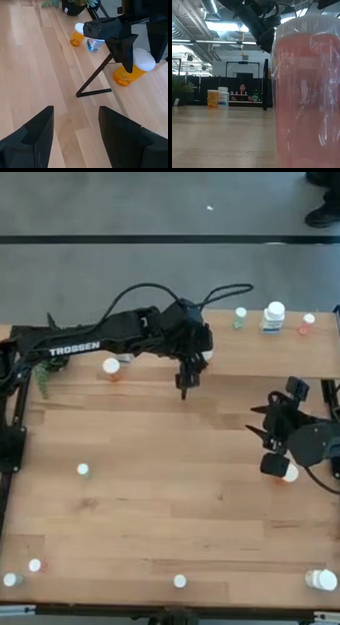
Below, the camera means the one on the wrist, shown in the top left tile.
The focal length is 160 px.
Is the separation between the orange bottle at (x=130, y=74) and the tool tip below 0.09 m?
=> no
